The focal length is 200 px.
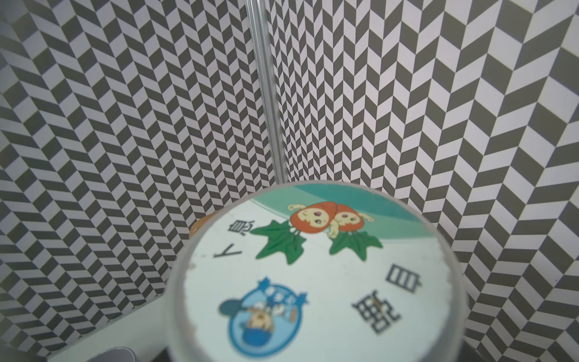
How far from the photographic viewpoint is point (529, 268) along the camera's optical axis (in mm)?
239

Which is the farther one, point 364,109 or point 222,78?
point 222,78

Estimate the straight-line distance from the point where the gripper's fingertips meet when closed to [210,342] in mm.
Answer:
58

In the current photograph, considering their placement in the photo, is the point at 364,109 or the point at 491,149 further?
the point at 364,109

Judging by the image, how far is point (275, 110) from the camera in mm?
556

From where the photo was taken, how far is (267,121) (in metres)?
0.568

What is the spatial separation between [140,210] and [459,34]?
627 mm

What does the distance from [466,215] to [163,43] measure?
1.926 feet

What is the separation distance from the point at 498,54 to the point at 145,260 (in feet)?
2.378

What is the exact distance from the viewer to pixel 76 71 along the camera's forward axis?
338 millimetres

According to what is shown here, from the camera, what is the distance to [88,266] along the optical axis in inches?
17.06

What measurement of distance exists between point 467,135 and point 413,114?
0.070 meters

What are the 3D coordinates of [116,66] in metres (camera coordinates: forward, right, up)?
(0.364, -0.339, 0.207)

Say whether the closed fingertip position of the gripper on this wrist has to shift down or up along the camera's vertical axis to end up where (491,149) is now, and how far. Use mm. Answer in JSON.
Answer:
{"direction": "up", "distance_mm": 94}

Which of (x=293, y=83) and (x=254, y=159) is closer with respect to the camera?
(x=293, y=83)

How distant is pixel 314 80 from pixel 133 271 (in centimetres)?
59.6

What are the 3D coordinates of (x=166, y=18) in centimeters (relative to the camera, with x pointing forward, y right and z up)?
(38.1, -26.0, 30.2)

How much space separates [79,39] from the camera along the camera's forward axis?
32.8cm

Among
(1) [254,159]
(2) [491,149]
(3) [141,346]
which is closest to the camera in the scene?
(2) [491,149]

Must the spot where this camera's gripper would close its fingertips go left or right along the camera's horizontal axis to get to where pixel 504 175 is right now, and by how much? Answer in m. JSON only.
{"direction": "right", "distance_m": 0.225}

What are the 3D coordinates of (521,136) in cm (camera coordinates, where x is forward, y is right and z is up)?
(20.7, 22.3, 5.2)

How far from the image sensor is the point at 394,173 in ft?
1.113

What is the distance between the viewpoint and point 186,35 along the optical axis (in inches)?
16.06

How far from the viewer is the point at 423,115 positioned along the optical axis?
0.274 metres

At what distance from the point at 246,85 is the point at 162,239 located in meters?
0.424

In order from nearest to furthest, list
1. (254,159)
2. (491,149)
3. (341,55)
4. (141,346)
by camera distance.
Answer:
1. (491,149)
2. (341,55)
3. (141,346)
4. (254,159)

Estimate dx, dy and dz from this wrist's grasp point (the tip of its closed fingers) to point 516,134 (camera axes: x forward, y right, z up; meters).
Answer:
(0.115, 0.219, 0.105)
